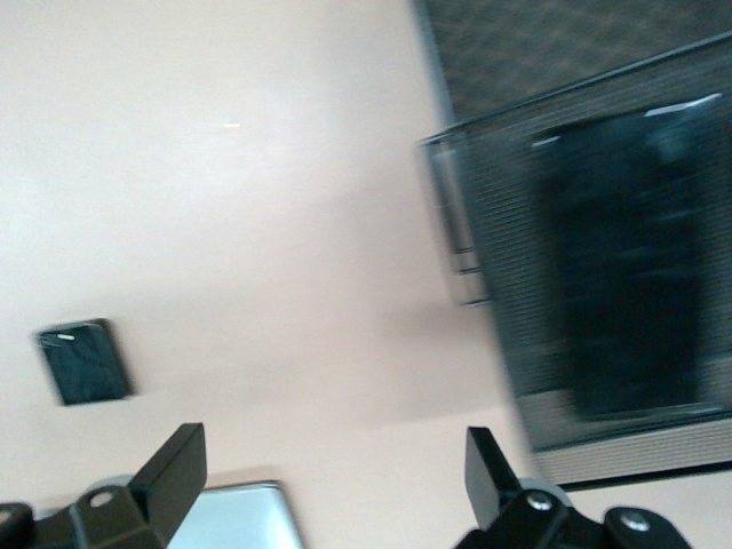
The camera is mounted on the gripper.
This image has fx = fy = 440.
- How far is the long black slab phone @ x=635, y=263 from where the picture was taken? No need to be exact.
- 0.21 m.
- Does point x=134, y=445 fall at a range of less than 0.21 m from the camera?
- No.
